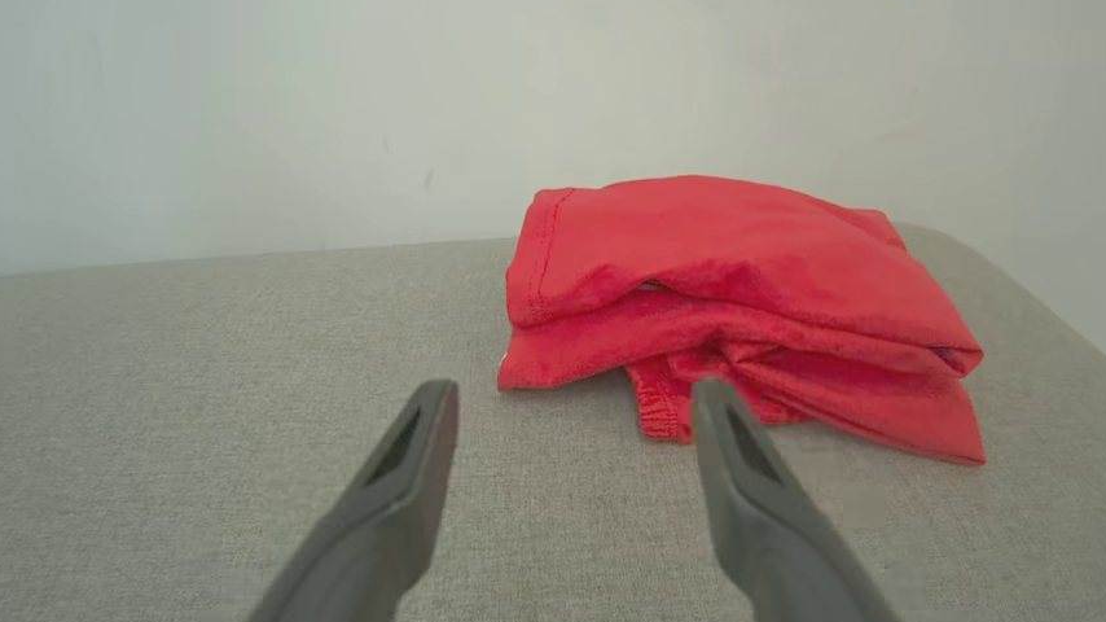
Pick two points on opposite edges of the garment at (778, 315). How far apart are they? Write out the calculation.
Real size ~ 19.6 cm
Endpoints: (506, 295), (968, 330)
Apparent size = sqrt((968 - 506)**2 + (330 - 295)**2) = 463 px
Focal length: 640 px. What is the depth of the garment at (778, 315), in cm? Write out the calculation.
Depth = focal length * real size / apparent size = 640 * 19.6 / 463 = 27.1 cm
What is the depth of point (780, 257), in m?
0.273
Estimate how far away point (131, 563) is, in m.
0.234
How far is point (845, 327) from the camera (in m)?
0.263
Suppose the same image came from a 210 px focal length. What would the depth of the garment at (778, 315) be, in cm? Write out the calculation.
Depth = focal length * real size / apparent size = 210 * 19.6 / 463 = 8.9 cm
